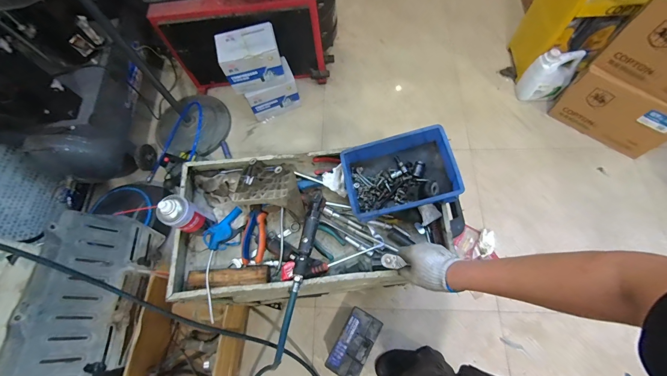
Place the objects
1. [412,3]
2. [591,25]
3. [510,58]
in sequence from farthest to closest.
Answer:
[412,3] → [510,58] → [591,25]

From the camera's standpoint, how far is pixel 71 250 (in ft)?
3.397

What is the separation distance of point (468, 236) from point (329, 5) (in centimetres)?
132.2

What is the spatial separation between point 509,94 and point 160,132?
2.092 metres

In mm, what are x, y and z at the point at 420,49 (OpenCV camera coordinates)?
(541, -861, 1826)

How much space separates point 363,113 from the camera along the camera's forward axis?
1709mm

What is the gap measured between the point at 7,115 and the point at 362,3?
82.94 inches

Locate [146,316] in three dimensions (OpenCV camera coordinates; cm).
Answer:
(-72.2, 49.6, 113.3)

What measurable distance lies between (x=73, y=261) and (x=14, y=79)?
64.5 cm

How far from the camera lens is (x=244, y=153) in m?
1.650

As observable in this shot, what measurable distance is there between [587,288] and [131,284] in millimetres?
1393

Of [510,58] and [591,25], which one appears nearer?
[591,25]

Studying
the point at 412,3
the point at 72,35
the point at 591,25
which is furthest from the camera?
the point at 412,3

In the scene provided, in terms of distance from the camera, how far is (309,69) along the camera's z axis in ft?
5.695

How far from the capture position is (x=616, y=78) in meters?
1.338

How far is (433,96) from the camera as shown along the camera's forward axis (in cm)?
171.9

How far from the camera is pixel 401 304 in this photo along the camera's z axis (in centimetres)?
132.0

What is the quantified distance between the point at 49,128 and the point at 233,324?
106.9 centimetres

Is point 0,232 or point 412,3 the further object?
point 412,3

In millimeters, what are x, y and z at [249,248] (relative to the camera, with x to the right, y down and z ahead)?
(-208, 149, 726)

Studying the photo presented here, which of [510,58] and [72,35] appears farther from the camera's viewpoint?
[510,58]

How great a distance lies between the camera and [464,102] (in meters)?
1.725

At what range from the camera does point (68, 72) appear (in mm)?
1248
